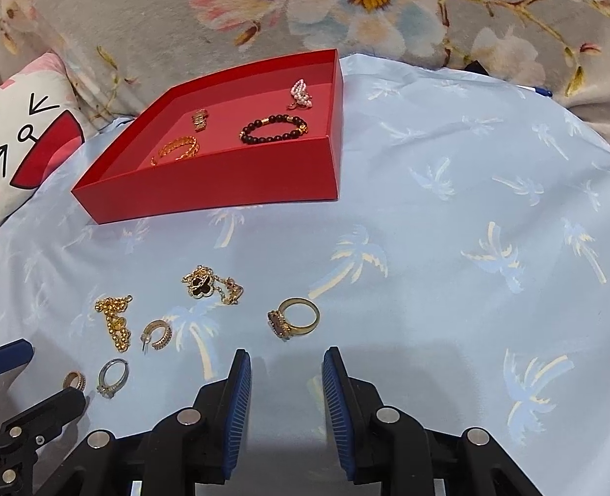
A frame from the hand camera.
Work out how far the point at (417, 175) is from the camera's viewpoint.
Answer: Approx. 22.0cm.
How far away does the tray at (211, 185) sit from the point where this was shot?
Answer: Approx. 20.8cm.
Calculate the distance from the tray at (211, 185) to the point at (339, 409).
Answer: Approx. 17.6cm.
